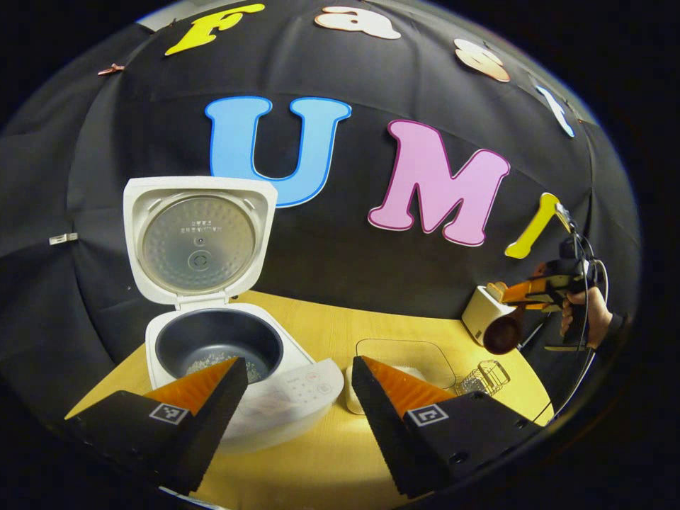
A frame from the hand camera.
Depth to the open white rice cooker at (224, 347), please. I need it in inches. No need to be exact. -> From the lens, the open white rice cooker at (224, 347) is about 15 inches away.
Looking at this photo, what's the depth of the surface at (394, 310)? I need it in inches. No need to be exact. -> The range from the camera to the surface at (394, 310) is 28 inches.
What's the difference between how far the surface at (331, 321) is and how far the surface at (179, 248) is from the camera? I need it in inches. No need to be exact. -> The difference in camera distance, the surface at (331, 321) minus the surface at (179, 248), is 15 inches.
Along the viewing direction, how far away is the surface at (470, 268)? I need it in inches. No need to be exact. -> The photo places the surface at (470, 268) at a depth of 25 inches.
what's the real distance the open white rice cooker at (224, 347) to the surface at (360, 423)
I need it in inches. No need to be exact. -> distance from the open white rice cooker at (224, 347) to the surface at (360, 423) is roughly 13 inches
